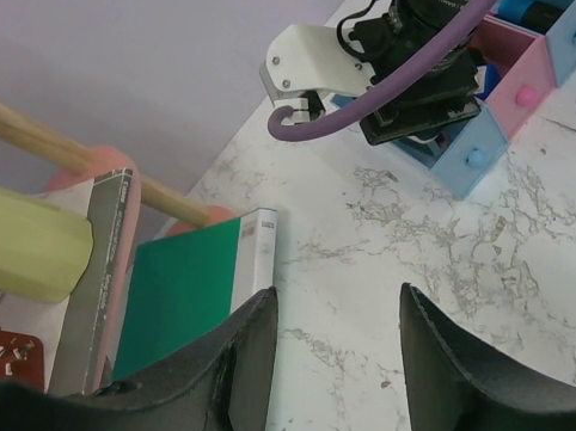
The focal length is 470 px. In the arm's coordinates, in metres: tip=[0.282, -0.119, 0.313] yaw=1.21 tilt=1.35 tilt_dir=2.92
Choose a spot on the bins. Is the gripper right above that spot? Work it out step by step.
Bins: at (527, 86)
Spot straight below the gripper: (532, 390)
Gap right in the image ~ 0.049 m
Gap up in the image ~ 0.260 m
Image right, in the arm's axes = (cos(yaw), sin(yaw)) = (cos(1.21), sin(1.21)) = (0.353, 0.936)
Image up, in the arm's axes = (-sin(yaw), cos(yaw)) = (-0.936, 0.353)
Move = gap right * image right + gap up * image up = 0.049 * (0.353, 0.936) + 0.260 * (-0.936, 0.353) = (-0.226, 0.138) m
New position = tip + move = (0.282, -0.119) + (-0.226, 0.138) = (0.056, 0.019) m
Distance to move = sqrt((-0.226)**2 + 0.138**2) = 0.265 m
Lined up (within 0.02 m)? 0.265 >= 0.02, so no
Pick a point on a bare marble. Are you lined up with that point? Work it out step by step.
Bare marble: at (336, 301)
Spot straight below the gripper: (532, 390)
Gap right in the image ~ -0.184 m
Gap up in the image ~ 0.105 m
Image right, in the arm's axes = (cos(yaw), sin(yaw)) = (cos(1.21), sin(1.21)) = (0.353, 0.936)
Image up, in the arm's axes = (-sin(yaw), cos(yaw)) = (-0.936, 0.353)
Move = gap right * image right + gap up * image up = -0.184 * (0.353, 0.936) + 0.105 * (-0.936, 0.353) = (-0.163, -0.135) m
New position = tip + move = (0.282, -0.119) + (-0.163, -0.135) = (0.119, -0.254) m
Distance to move = sqrt((-0.163)**2 + (-0.135)**2) = 0.212 m
Lined up (within 0.02 m)? 0.212 >= 0.02, so no
